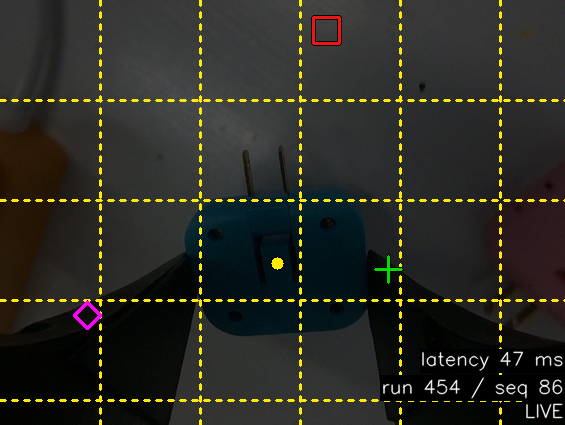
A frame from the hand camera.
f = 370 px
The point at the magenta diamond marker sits 3.4 inches from the camera.
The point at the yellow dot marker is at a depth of 5.2 inches.
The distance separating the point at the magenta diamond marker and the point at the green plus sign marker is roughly 3.5 inches.
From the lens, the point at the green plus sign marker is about 4.8 inches away.
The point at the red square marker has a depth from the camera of 5.4 inches.
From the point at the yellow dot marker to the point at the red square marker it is 3.4 inches.
